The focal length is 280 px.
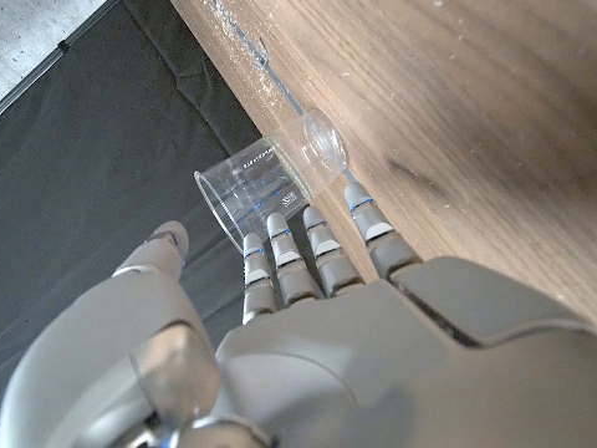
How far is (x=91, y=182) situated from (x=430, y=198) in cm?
75.2

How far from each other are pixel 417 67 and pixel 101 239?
2.247ft

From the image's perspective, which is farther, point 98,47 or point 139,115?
point 98,47

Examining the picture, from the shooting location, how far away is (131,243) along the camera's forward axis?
570mm

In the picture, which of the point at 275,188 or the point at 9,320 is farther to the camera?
the point at 9,320

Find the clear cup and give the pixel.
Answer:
(266,187)

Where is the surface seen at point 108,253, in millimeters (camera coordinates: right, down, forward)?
(-433, 61, 569)

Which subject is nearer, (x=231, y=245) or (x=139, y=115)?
(x=231, y=245)

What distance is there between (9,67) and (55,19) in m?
0.21

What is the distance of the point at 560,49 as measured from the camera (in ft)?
0.30

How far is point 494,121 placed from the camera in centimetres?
12.2

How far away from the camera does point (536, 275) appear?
15.0 cm

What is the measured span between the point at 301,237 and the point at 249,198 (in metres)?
0.32

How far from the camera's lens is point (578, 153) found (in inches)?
4.11

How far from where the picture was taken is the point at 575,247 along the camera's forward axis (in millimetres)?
125

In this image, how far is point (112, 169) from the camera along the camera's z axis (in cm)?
63.0

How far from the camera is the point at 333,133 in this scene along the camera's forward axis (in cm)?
25.4

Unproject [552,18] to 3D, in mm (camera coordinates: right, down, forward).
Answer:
(68, -51, 89)
